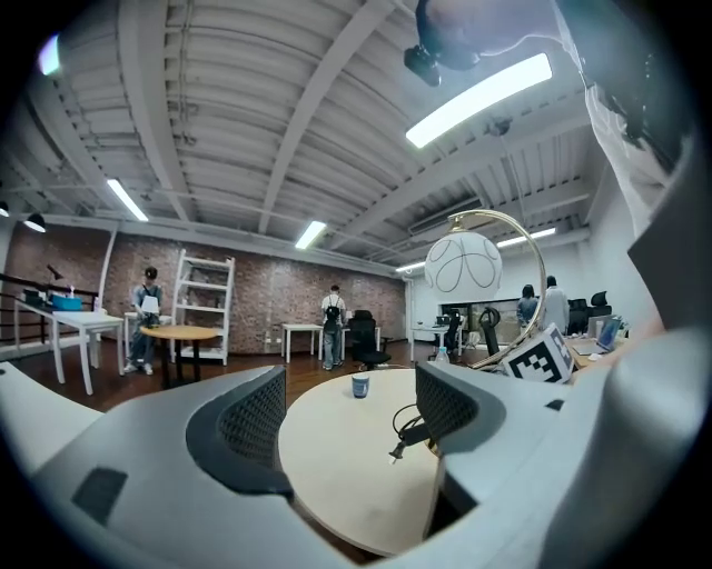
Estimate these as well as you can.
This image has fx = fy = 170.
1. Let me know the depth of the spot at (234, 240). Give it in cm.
Somewhere near 341 cm.
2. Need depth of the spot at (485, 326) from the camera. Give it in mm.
1100 mm from the camera.
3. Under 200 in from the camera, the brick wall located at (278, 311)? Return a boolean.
True
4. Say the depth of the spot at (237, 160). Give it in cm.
It's about 174 cm away.
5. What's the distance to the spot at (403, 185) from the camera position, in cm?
Maybe 234 cm.
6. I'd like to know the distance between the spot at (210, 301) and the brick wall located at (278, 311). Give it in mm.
I'd say 1577 mm.
